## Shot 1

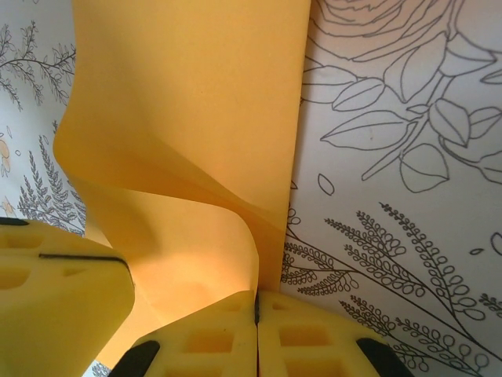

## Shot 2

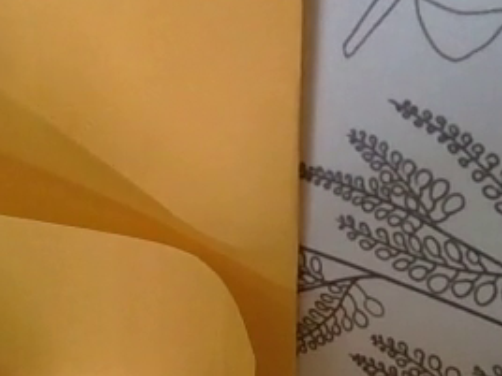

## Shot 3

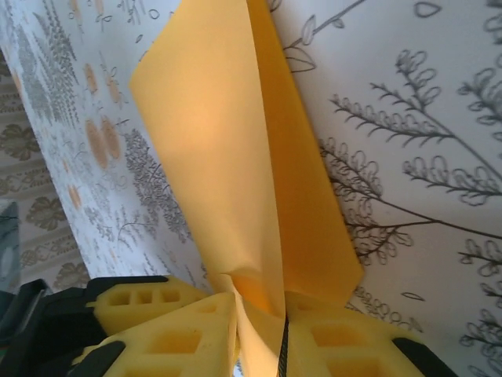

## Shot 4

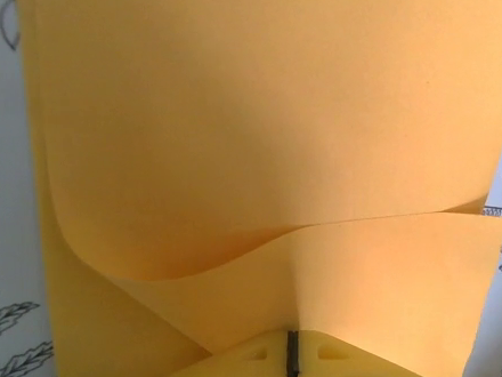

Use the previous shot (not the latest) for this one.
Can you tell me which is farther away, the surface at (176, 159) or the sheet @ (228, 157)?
surface at (176, 159)

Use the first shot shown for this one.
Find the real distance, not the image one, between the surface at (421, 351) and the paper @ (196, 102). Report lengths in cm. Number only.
8.4

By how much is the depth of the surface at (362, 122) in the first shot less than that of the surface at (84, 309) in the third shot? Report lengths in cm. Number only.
7.0

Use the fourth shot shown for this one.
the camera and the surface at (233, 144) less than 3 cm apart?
no

